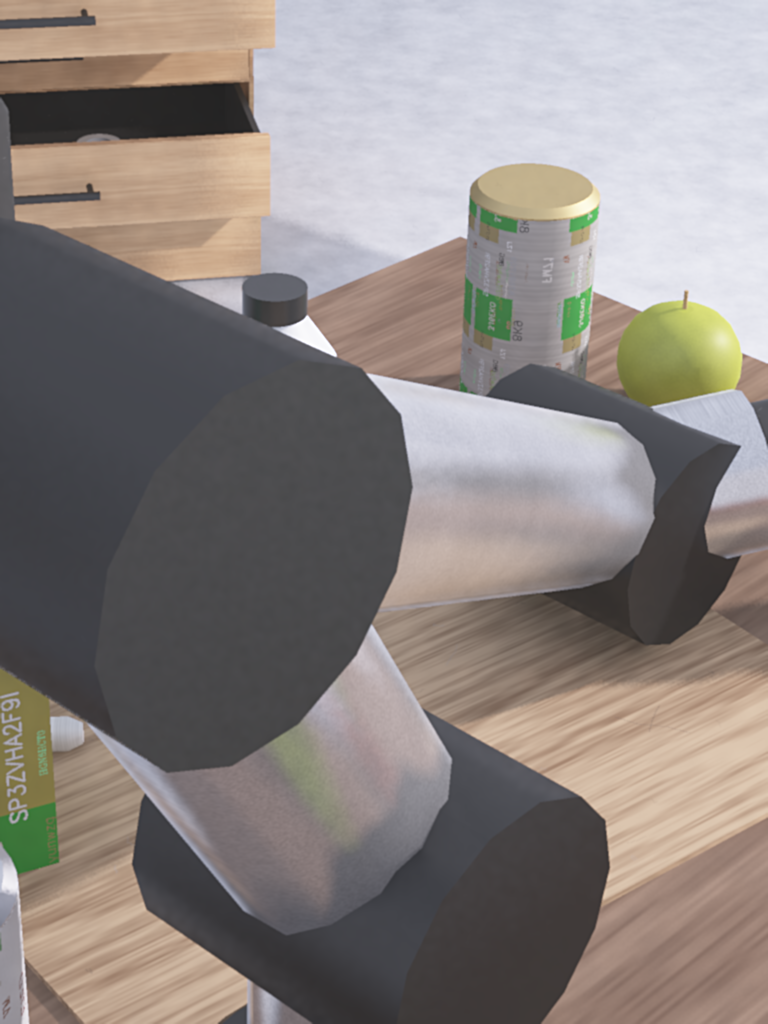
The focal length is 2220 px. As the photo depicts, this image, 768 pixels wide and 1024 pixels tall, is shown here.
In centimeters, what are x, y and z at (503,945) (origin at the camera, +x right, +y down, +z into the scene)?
(3.3, 12.0, 61.7)

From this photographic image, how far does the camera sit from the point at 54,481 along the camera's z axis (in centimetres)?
44.4

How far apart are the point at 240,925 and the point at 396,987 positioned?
0.057 meters

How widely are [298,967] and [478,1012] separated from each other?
0.054m

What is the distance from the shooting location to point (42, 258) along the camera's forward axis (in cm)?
49.0

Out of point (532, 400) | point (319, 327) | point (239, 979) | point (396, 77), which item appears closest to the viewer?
point (239, 979)

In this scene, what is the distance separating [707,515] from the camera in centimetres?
95.2

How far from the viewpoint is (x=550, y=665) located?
3.171 ft

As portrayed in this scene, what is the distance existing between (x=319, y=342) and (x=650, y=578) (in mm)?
195

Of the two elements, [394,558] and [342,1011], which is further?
[342,1011]

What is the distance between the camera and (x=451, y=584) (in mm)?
683

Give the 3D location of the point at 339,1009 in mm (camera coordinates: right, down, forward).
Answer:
(-12, 135, 603)

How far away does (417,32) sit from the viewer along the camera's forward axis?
143.57 inches

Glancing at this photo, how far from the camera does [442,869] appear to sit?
1.925 ft

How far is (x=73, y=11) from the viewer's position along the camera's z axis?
249.2cm

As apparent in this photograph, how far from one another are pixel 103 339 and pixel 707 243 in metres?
2.573

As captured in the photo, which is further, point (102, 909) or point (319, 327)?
point (319, 327)
